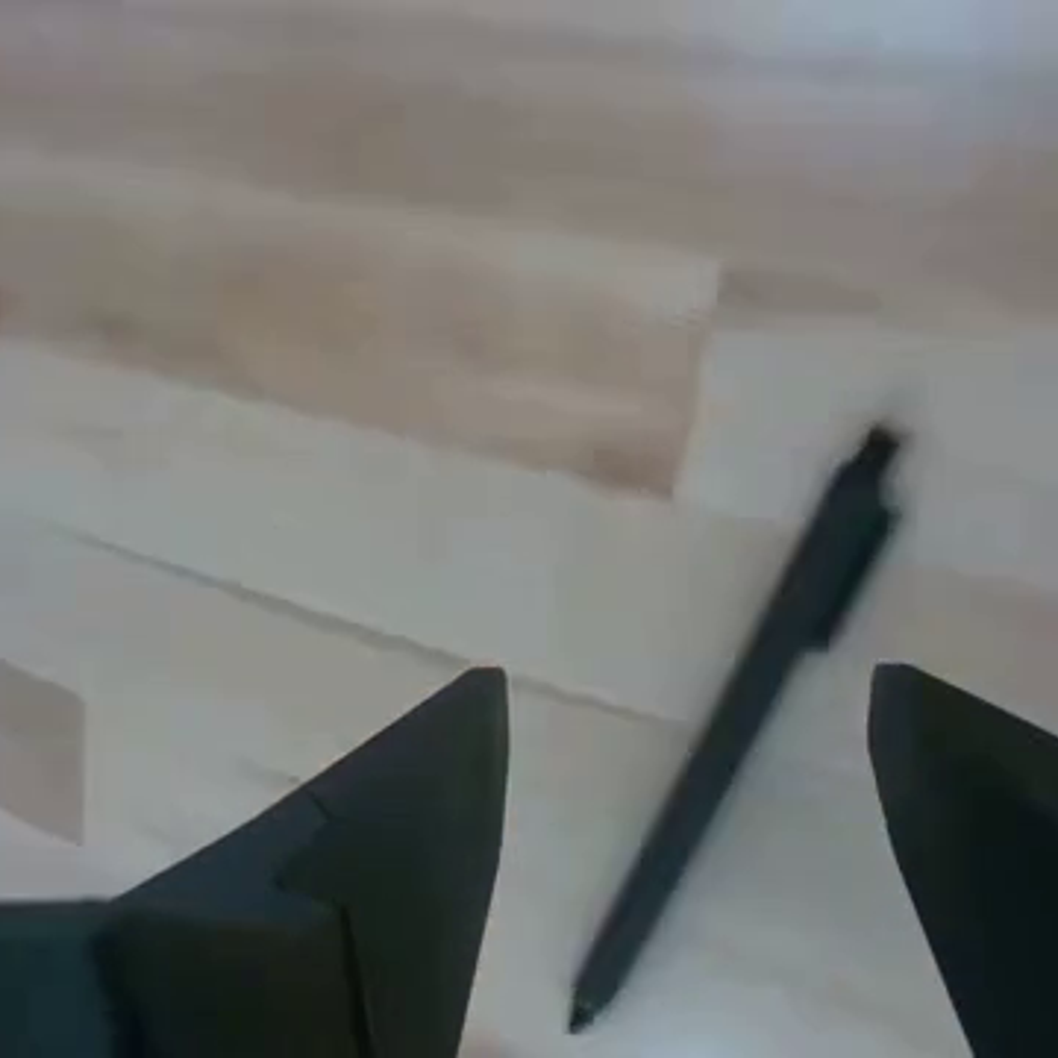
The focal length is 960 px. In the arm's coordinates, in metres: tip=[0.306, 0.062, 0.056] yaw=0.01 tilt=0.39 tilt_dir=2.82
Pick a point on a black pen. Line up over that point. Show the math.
Black pen: pixel (850, 524)
Going straight down, the gripper lands at: (792, 561)
Error right in the picture: about 0.010 m
Error up in the picture: about 0.008 m
Picture right, in the arm's axes = (cos(yaw), sin(yaw)) = (cos(0.01), sin(0.01)) = (1.000, 0.010)
Picture up, in the arm's axes = (-sin(yaw), cos(yaw)) = (-0.010, 1.000)
Move = error right * picture right + error up * picture up = 0.010 * (1.000, 0.010) + 0.008 * (-0.010, 1.000) = (0.010, 0.008) m
New position = tip + move = (0.306, 0.062) + (0.010, 0.008) = (0.316, 0.070) m
Length of the move = sqrt(0.010^2 + 0.008^2) = 0.013 m
Lined up before moving (within 0.02 m)? 0.013 < 0.02, so yes
